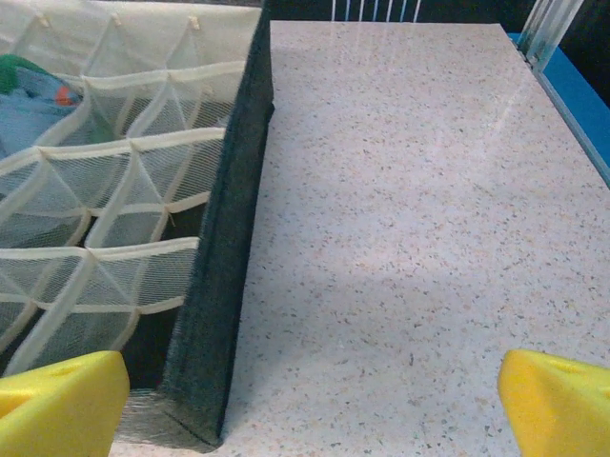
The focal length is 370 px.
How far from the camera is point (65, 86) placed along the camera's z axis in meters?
0.270

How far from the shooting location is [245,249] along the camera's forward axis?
0.256m

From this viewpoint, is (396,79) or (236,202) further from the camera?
(396,79)

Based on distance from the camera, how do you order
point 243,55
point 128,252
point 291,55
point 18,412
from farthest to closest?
point 291,55 > point 243,55 > point 128,252 > point 18,412

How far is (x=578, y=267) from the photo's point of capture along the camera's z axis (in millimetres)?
279

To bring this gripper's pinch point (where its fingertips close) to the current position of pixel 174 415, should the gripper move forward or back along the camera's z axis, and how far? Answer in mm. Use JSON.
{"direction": "forward", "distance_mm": 42}

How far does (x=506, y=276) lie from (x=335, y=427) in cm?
16.4

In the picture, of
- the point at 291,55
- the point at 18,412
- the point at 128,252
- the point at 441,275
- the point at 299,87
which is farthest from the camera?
the point at 291,55

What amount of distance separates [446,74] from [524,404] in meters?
0.426

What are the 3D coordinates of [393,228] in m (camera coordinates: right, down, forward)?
(0.069, -0.003, 0.296)

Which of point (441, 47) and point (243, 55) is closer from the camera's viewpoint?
point (243, 55)

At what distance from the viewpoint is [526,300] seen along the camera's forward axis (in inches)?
10.28

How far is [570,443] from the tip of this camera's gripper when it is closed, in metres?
0.054

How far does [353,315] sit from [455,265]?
0.292 ft

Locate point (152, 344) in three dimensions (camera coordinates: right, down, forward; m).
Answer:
(-0.097, 0.070, 0.233)

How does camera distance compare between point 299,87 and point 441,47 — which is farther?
point 441,47

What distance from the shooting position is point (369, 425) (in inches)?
8.37

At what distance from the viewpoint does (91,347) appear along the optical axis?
188 millimetres

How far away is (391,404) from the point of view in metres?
0.219

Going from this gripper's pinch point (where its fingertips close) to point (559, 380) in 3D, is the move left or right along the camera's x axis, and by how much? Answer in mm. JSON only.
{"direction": "right", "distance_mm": 48}

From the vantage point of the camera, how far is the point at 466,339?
0.244 meters

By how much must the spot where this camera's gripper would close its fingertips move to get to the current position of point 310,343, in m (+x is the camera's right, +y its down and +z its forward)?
(0.001, 0.037, 0.147)

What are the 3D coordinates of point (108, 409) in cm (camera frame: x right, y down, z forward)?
(-4.6, 4.2, 8.6)

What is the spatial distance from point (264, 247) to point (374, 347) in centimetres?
10.7

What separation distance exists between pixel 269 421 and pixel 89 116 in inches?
9.45

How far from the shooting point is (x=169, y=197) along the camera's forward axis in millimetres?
262

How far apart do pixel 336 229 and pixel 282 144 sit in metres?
0.109
